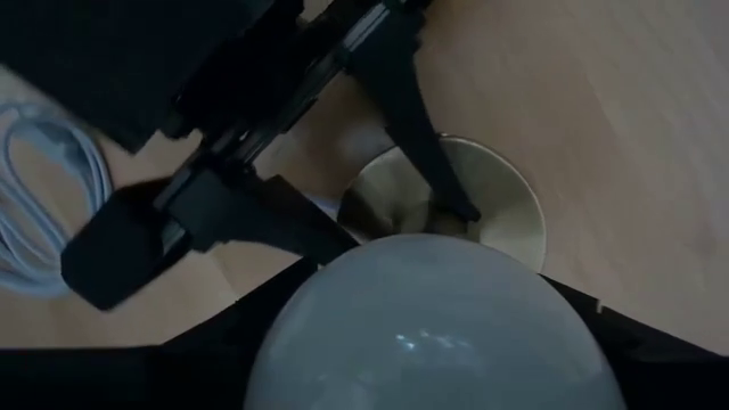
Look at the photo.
What depth does the camera see the point at (x=440, y=276) at (centimetres)? Roughly is fine. Return JSON.
=> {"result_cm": 6}
Tell me how far into the scene the point at (x=526, y=278) sits, measured from the camera. Use centimetres. Roughly is fine. Return JSON.
=> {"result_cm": 7}
Roughly how far is the point at (x=526, y=278) from the point at (x=614, y=255) in the actual scene (centimetres)? Roughly is fine. Return JSON.
=> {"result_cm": 14}
Please compute the straight-line distance between the point at (x=440, y=276) and the point at (x=30, y=298). Use centimetres. Roughly is fine. Return JSON.
=> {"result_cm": 35}
Need depth of the point at (x=30, y=298) from the camera. Use centimetres. Roughly is fine. Return JSON.
=> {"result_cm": 28}
